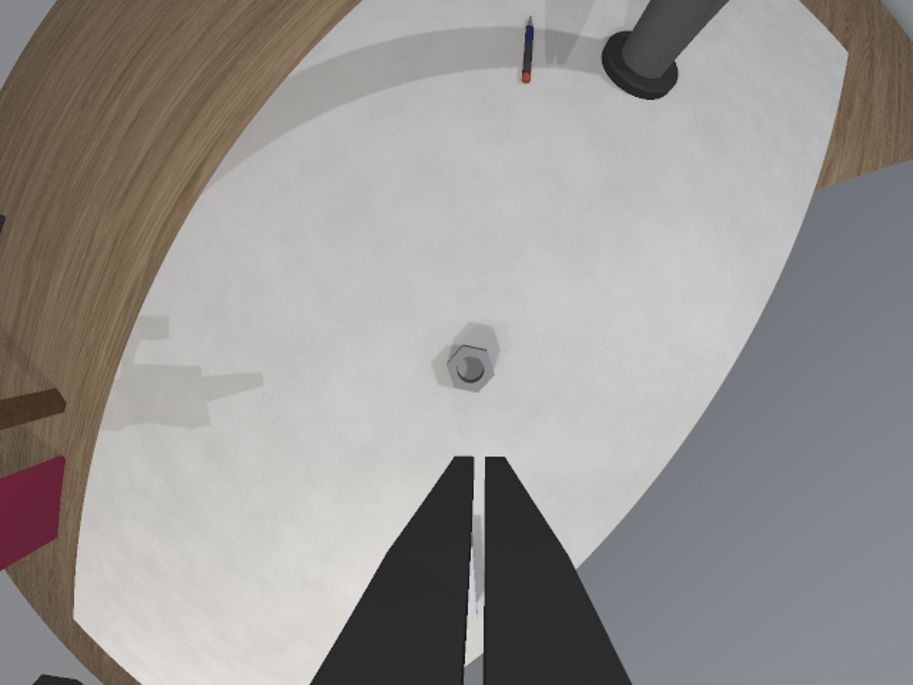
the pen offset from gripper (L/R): 52 mm right
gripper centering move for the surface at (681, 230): 211 mm right, 114 mm up
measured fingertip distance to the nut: 231 mm
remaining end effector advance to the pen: 279 mm
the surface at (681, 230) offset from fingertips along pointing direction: 273 mm
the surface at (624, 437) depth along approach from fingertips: 247 mm
